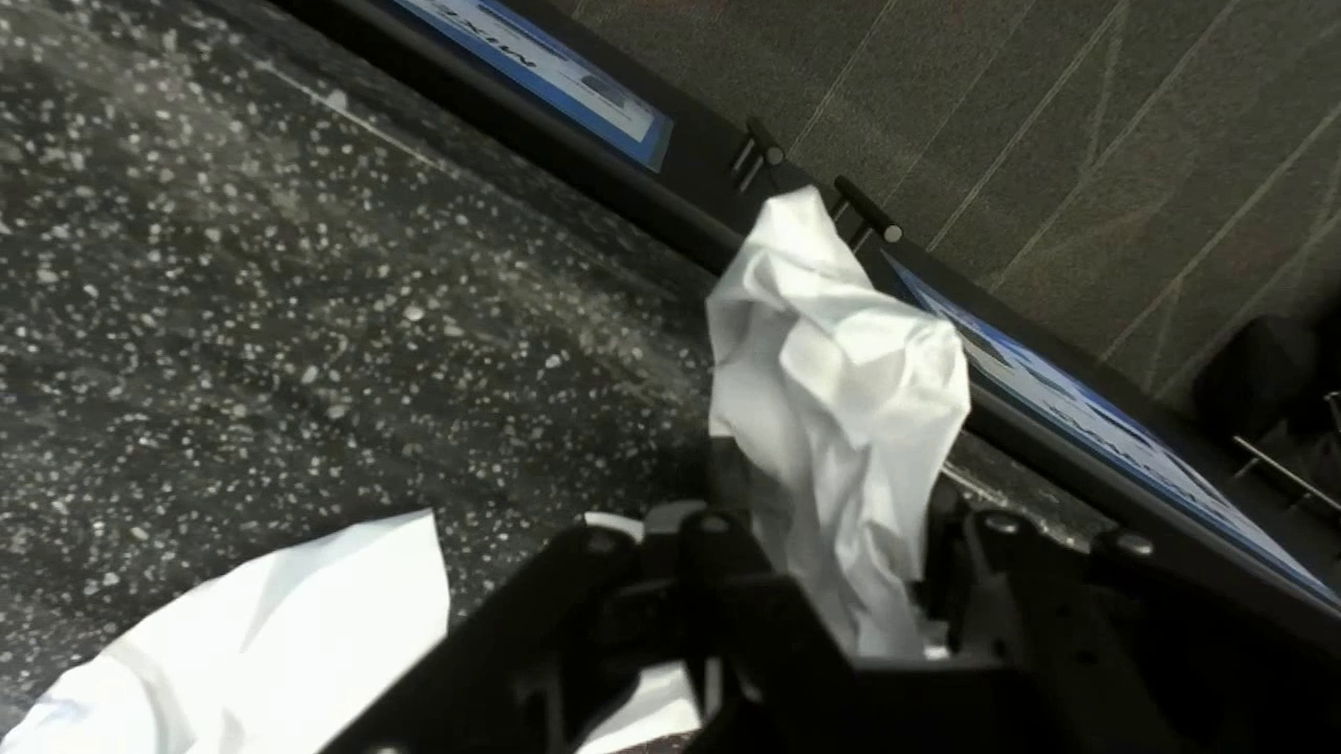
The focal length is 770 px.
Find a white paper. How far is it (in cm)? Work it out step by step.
Position in the image: (840, 378)
Endpoints: (709, 425), (962, 420)
Apparent span = sqrt((962 - 709)**2 + (425 - 420)**2) = 253 px
True span ~ 4.9 cm
Depth = focal length * true span / apparent span = 770 * 4.9 / 253 = 14.9 cm
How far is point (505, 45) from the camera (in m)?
0.388
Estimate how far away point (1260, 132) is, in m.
0.947
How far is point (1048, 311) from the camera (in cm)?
104.4
